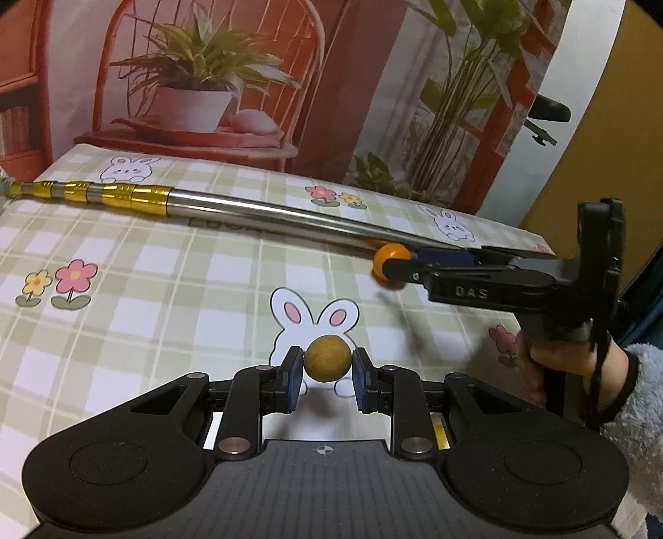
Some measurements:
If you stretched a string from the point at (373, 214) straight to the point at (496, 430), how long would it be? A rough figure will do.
0.33 m.

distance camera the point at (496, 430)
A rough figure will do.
0.06 m.

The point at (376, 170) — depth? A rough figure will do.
0.61 m.

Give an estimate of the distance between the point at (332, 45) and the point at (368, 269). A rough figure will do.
0.40 m.

